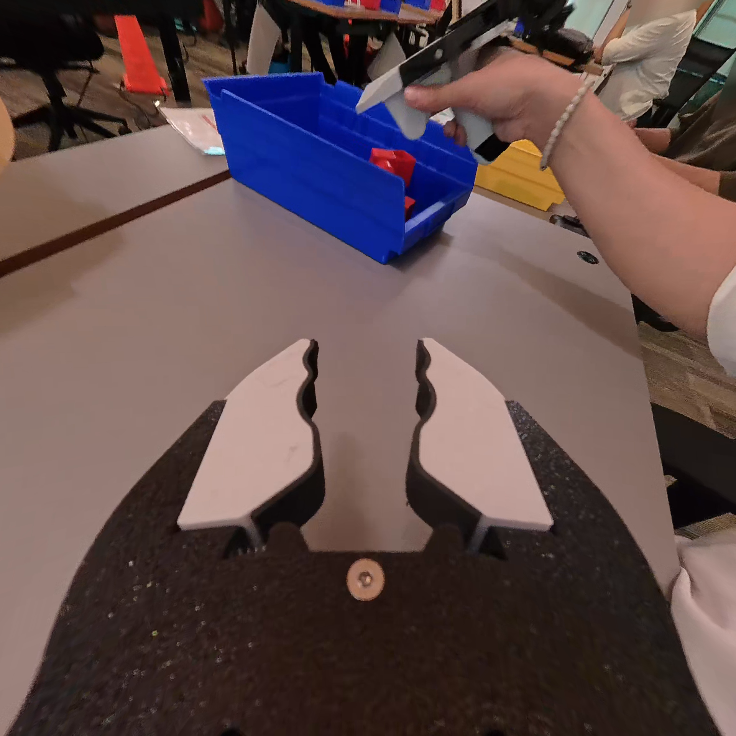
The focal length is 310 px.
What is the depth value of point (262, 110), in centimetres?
~32.9 cm

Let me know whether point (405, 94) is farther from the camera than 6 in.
Yes

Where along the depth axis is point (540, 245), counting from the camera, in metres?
~0.490 m

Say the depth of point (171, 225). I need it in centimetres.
~34.7 cm

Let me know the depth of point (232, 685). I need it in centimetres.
~3.9 cm

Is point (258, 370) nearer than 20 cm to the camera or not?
Yes

